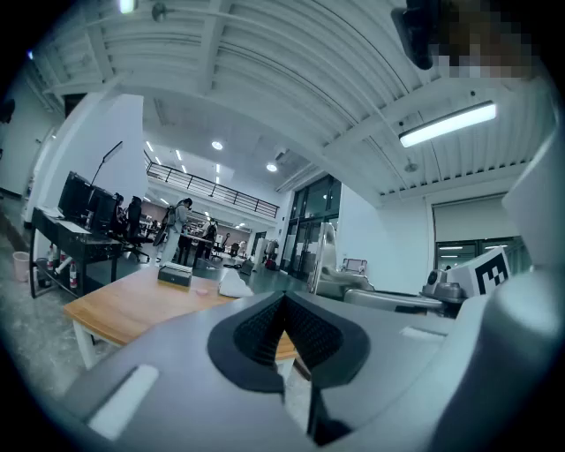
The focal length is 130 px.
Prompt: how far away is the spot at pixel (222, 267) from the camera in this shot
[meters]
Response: Around 4.413 meters.

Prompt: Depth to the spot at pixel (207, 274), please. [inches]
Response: Around 120.9 inches.

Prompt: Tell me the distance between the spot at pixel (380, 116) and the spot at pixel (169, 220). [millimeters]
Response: Around 4034 millimeters.

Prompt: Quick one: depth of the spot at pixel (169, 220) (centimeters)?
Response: Around 236.0 centimeters.

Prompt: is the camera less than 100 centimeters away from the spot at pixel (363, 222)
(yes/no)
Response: No.

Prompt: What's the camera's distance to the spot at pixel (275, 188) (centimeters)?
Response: Around 834.5 centimeters.

